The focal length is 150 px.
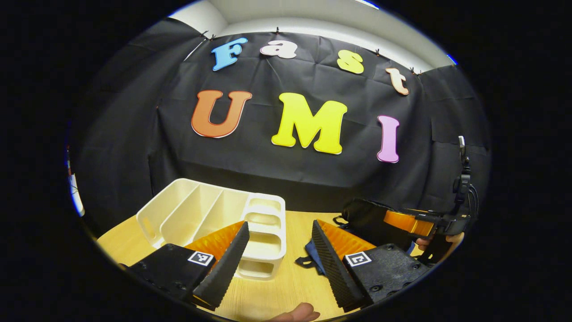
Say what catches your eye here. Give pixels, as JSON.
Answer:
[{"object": "counter", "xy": [286, 277]}, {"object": "cream plastic bookshelf", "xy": [210, 214]}]

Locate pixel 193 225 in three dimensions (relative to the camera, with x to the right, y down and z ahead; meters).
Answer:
(-0.259, 0.199, 0.314)

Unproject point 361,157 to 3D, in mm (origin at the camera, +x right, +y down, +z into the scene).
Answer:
(400, -38, 660)

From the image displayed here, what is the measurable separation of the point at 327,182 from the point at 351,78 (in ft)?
2.205

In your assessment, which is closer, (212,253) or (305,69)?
(212,253)

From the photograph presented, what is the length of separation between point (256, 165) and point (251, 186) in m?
0.114

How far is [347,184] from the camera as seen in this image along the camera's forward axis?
676 mm

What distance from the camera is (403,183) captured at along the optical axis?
1.985 feet

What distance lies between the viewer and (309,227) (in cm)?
53.6

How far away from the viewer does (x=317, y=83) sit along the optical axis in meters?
0.614

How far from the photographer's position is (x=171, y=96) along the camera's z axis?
1.694 feet

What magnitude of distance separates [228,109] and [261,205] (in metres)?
0.522

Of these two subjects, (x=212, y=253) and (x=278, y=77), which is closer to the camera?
(x=212, y=253)

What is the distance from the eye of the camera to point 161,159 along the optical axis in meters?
0.570

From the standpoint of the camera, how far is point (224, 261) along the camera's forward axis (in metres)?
0.065

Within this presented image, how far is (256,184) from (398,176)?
78.3 cm

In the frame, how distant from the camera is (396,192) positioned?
60.9 centimetres
